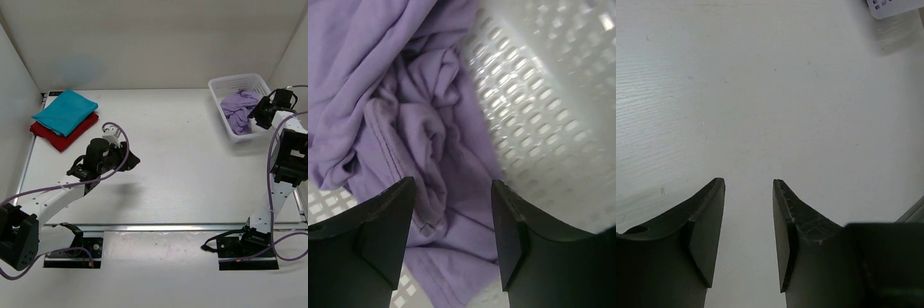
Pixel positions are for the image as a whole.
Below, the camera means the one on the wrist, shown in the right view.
- Next, the distance between the spot at (699, 62) and the counter near (749, 83). No need to be exact.
- 6 cm
- Who's farther from the camera here, the spot at (635, 23) or the counter near (749, 83)?
- the counter near (749, 83)
- Looking at this photo, what's the depth of the spot at (896, 136)? No need to be exact.
- 48 cm
- Which one is closer to the lens, the spot at (694, 261) or the spot at (711, 121), in this image?
- the spot at (694, 261)
